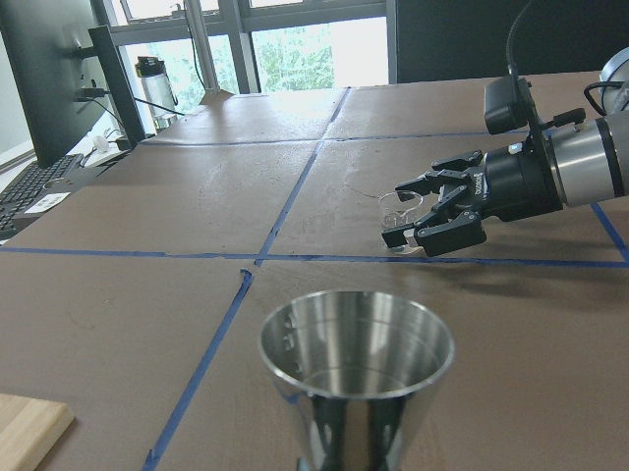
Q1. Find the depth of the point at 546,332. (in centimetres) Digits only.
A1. 39.8

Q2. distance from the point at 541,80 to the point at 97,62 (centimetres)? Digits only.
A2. 102.2

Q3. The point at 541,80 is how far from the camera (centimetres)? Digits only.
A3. 105.5

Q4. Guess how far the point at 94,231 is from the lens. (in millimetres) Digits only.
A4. 664

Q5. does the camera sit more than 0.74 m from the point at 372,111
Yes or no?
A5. Yes.

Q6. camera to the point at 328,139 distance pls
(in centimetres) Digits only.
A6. 87.9

